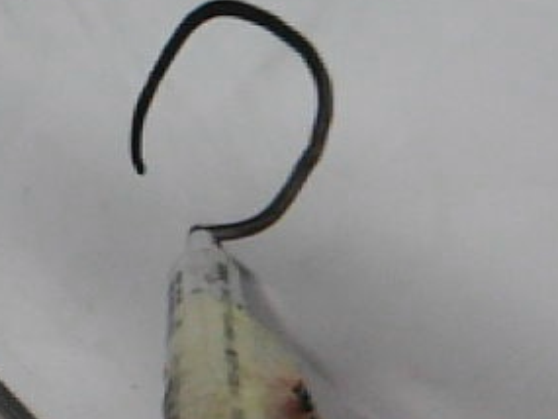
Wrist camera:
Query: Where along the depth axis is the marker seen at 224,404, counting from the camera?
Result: about 13.1cm
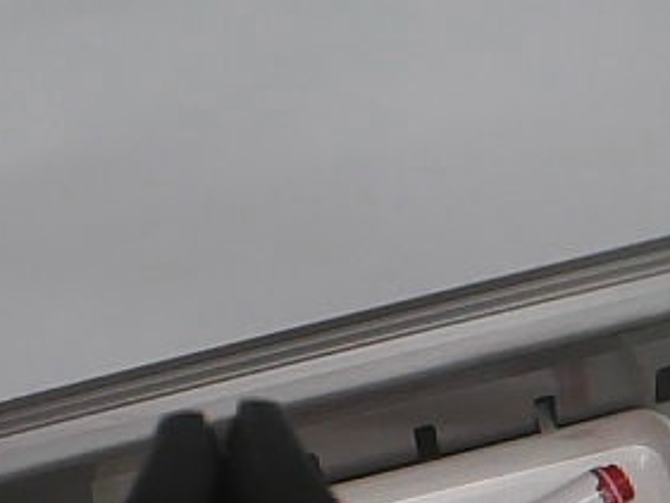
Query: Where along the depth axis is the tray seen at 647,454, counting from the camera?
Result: about 42.0cm
